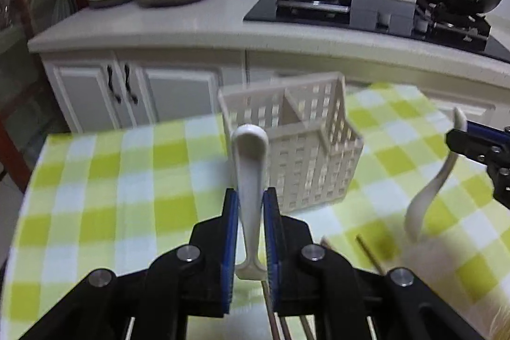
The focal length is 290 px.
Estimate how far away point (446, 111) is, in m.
0.613
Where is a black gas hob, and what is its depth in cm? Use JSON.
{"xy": [383, 21], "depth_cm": 61.7}
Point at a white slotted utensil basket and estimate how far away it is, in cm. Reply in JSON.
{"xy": [316, 147], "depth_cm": 28.5}
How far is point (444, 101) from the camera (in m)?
0.606
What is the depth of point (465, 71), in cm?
51.9
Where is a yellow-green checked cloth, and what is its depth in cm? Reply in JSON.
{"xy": [112, 200], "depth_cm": 37.3}
